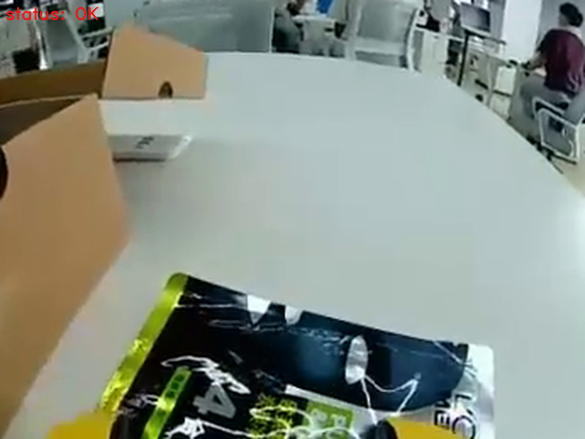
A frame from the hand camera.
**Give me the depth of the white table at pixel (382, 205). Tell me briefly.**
0.25 metres or so.

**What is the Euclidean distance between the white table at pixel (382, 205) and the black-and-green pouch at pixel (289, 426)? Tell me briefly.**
About 0.17 metres apart.

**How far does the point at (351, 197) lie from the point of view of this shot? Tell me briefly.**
It's 0.26 metres away.

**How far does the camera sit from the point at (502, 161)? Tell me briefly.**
I'd estimate 0.37 metres.

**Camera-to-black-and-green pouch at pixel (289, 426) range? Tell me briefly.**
About 0.12 metres.

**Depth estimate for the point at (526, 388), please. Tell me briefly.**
Looks like 0.13 metres.

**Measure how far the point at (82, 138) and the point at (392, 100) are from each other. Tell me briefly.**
~0.46 metres

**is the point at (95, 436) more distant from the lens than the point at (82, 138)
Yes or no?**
No

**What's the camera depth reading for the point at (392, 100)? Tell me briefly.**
The camera is 0.51 metres from the point at (392, 100).

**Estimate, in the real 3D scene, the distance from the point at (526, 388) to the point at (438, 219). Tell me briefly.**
About 0.14 metres, straight-line.

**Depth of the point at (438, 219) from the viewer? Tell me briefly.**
Estimated at 0.25 metres.

